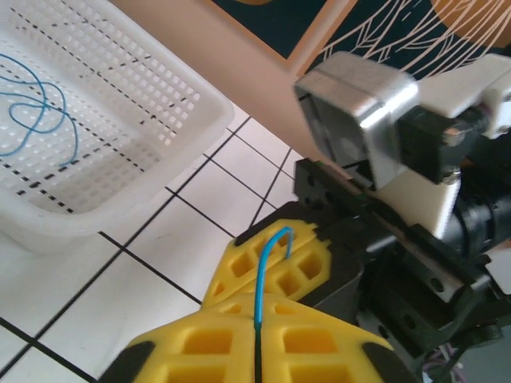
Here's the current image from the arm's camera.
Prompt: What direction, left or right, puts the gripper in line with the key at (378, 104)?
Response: not visible

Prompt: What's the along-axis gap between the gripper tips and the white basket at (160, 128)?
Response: 32.2 cm

